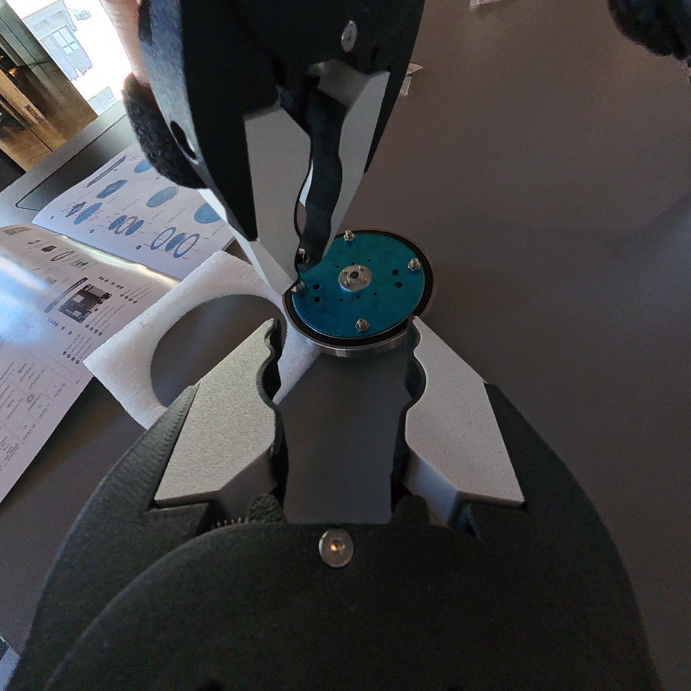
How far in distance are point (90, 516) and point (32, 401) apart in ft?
0.714

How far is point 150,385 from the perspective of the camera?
0.179 meters

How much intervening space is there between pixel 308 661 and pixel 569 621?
38 millimetres

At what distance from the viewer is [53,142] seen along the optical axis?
3706 mm

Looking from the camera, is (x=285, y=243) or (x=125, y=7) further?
(x=285, y=243)

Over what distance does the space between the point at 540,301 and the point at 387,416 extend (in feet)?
0.385

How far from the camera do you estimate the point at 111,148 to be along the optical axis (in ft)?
1.338

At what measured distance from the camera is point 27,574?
154 mm

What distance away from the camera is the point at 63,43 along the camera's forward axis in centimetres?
245.2

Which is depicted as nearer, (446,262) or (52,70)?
(446,262)

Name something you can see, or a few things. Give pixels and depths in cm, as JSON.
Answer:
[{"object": "foam", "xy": [123, 358], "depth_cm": 18.1}, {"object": "table", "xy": [542, 261], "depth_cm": 18.9}, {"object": "sheets", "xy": [56, 299], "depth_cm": 23.9}, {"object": "blue disc", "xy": [358, 295], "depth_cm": 16.9}]

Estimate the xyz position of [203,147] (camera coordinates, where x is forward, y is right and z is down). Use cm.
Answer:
(7.2, -3.5, -4.9)

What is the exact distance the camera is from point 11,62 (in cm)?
421.4

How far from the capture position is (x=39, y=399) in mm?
200

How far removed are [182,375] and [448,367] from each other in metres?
0.176

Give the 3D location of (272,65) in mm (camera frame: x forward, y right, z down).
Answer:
(71, -18, -69)

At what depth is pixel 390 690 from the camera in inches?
1.45

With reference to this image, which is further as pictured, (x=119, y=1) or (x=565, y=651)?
(x=119, y=1)
